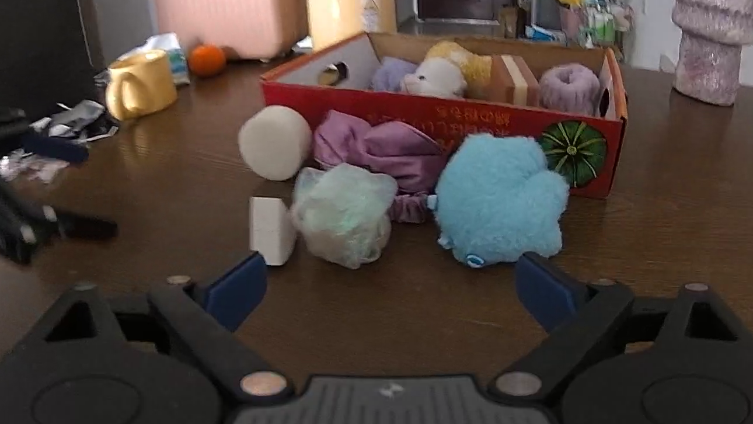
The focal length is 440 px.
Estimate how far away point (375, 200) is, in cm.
25.5
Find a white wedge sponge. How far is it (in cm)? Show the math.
Position in the image: (271, 229)
Endpoints: (273, 197), (273, 267)
Span in pixels = 267 − 197 = 70 px
True span ≈ 4.5 cm
Depth = focal length × true span / span in pixels = 440 × 4.5 / 70 = 28.3 cm
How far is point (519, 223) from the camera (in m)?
0.25
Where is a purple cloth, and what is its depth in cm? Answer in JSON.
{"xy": [387, 147], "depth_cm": 30.9}
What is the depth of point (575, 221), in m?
0.30
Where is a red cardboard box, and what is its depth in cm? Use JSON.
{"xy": [451, 112], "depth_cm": 33.4}
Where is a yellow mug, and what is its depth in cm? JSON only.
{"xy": [139, 83], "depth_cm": 52.9}
